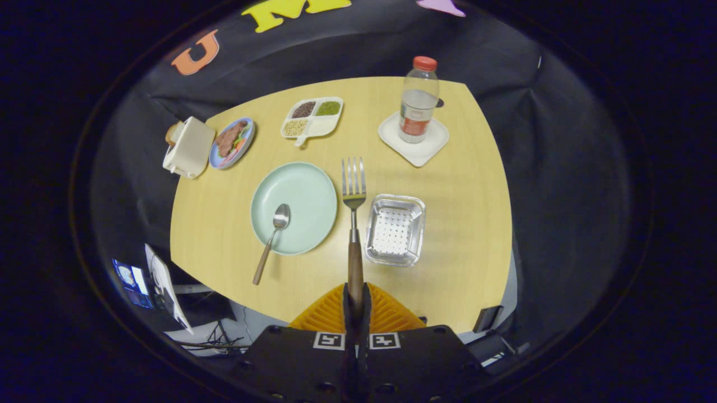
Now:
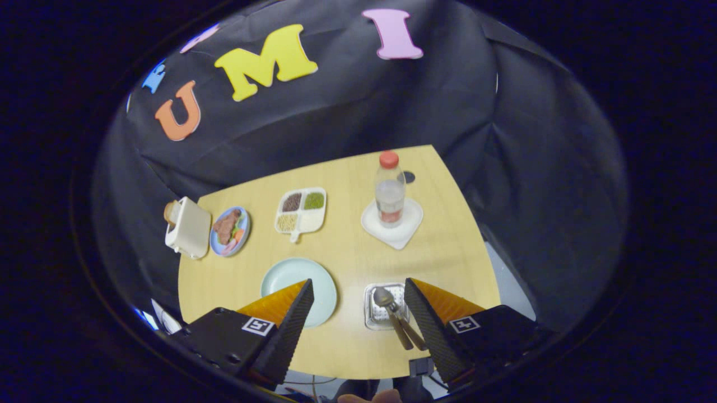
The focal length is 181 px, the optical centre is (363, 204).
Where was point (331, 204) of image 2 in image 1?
[347, 112]
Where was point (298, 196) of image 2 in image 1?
[311, 104]
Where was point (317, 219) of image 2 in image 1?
[329, 124]
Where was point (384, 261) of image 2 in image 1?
[397, 175]
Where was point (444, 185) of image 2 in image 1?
[473, 118]
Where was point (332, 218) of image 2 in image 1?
[346, 126]
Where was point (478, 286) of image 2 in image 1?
[492, 231]
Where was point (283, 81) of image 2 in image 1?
[312, 13]
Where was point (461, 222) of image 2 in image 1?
[486, 157]
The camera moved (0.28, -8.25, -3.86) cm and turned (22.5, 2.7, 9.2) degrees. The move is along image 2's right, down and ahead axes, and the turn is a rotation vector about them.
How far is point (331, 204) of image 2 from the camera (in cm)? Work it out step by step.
Match in image 1: (347, 112)
Lens distortion: too large to triangulate
Depth by eye ~ 52.2 cm
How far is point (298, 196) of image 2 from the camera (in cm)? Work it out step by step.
Match in image 1: (311, 104)
Lens distortion: too large to triangulate
Depth by eye ~ 54.1 cm
